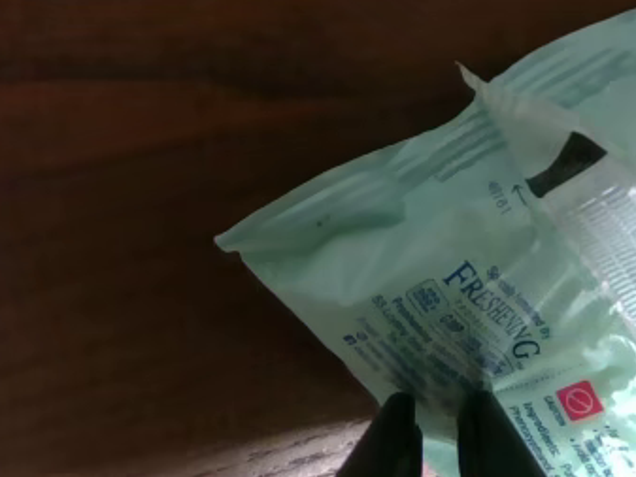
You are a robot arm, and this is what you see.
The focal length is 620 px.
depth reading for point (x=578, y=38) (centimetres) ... 8.3
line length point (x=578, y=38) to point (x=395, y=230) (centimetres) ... 3.9
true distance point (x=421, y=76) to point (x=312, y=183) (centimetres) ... 2.3
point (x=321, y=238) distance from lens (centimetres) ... 8.9
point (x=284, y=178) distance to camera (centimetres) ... 9.4
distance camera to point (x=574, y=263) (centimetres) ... 8.1
